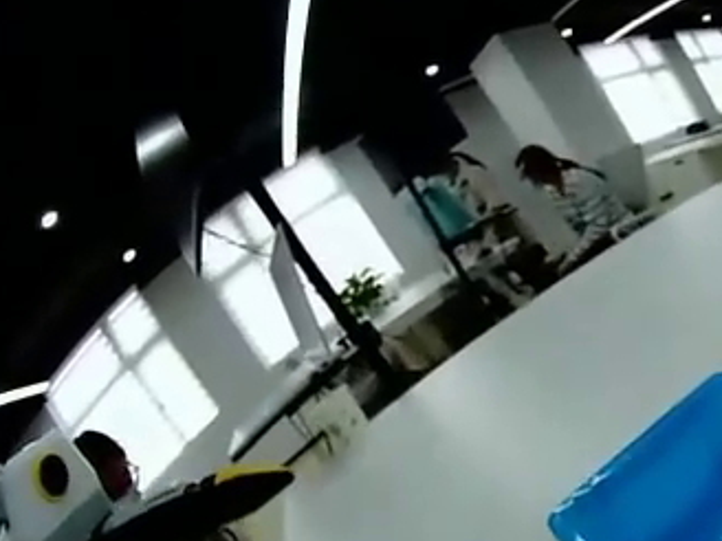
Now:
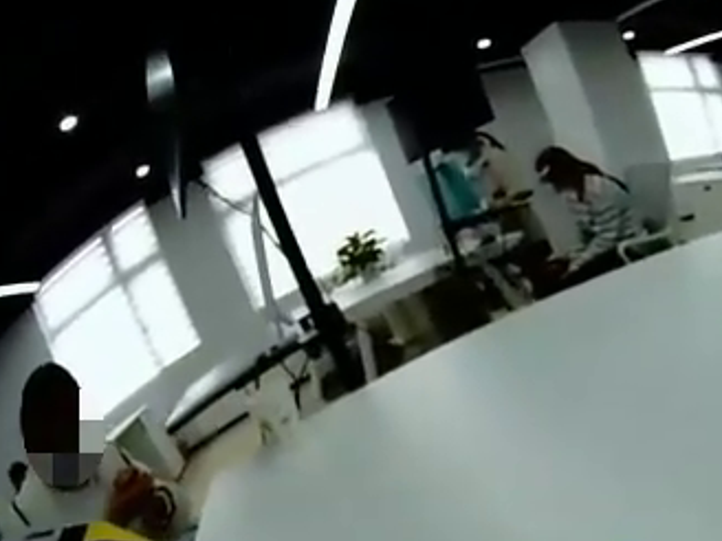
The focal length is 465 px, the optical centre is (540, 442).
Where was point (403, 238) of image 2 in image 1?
[398, 272]
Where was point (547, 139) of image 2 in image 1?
[517, 145]
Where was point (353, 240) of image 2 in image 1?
[352, 282]
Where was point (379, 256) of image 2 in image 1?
[380, 291]
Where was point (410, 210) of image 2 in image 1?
[400, 241]
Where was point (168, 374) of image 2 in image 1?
[195, 446]
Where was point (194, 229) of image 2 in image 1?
[195, 300]
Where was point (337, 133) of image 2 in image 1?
[312, 184]
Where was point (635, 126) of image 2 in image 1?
[594, 118]
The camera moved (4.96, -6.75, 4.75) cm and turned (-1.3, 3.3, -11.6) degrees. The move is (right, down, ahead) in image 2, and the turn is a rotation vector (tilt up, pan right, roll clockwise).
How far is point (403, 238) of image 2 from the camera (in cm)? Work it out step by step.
Match in image 1: (398, 272)
Lens distortion: too large to triangulate
Estimated depth ≈ 383.3 cm
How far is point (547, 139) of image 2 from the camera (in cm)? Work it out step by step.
Match in image 1: (517, 145)
Lens distortion: too large to triangulate
Estimated depth ≈ 386.4 cm
